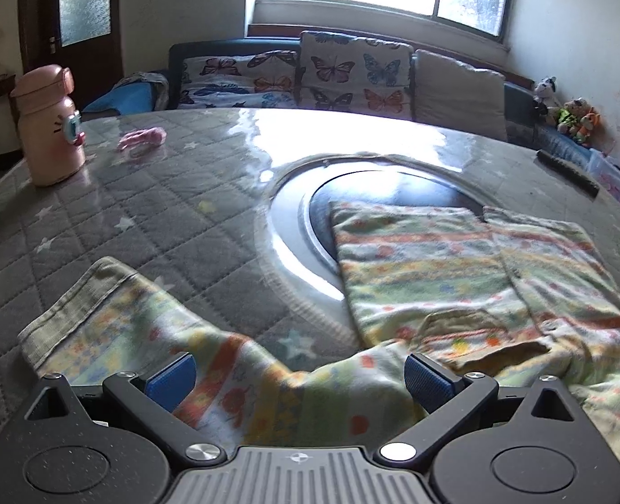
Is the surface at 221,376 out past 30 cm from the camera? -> No
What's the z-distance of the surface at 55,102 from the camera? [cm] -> 28.9 cm
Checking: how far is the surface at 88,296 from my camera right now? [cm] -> 20.3 cm
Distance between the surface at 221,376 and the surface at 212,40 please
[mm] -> 1982 mm
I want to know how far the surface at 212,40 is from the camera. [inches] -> 62.4 in
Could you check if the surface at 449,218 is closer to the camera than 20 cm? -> No
